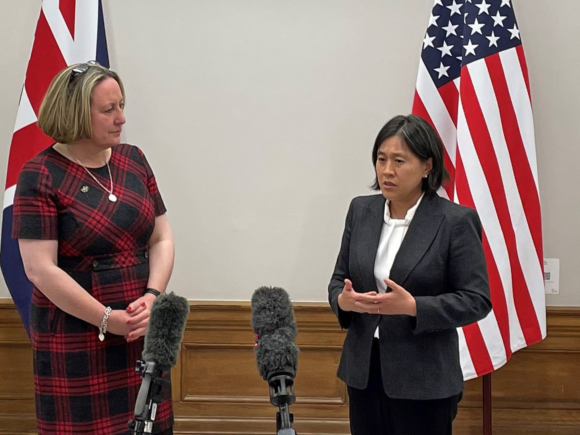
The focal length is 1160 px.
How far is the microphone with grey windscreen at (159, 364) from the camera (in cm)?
276.0
